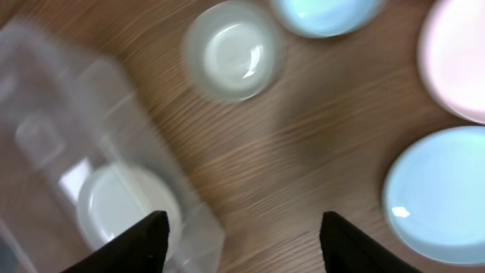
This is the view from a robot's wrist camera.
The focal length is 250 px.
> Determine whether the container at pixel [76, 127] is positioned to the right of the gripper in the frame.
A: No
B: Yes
A: No
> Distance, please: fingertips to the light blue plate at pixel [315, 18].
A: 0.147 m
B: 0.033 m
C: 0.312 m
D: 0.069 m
C: 0.312 m
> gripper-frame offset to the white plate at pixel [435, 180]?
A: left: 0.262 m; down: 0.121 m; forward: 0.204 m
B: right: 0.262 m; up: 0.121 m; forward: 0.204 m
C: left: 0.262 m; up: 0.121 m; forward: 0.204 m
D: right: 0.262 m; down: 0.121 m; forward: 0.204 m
D: right: 0.262 m; down: 0.121 m; forward: 0.204 m
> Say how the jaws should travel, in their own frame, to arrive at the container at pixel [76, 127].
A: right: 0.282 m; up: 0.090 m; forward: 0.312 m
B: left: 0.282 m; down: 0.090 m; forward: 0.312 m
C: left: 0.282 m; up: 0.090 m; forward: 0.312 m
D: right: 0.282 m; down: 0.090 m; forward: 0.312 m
B: left: 0.282 m; down: 0.090 m; forward: 0.312 m
